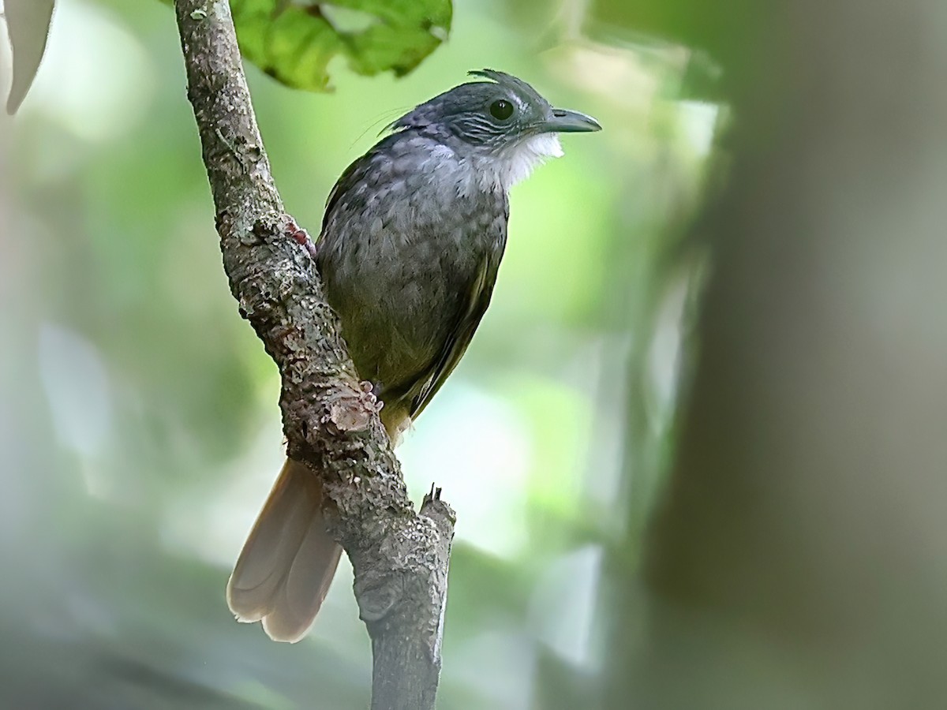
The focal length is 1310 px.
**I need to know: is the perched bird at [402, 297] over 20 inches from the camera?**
no

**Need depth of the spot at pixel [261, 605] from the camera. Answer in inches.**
Approximately 16.0 inches.

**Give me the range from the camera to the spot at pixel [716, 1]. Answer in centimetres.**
46.1 centimetres.

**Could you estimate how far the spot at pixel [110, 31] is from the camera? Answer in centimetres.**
The depth is 43.1 centimetres.

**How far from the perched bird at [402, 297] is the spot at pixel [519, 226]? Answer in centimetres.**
I'd say 6.3 centimetres.

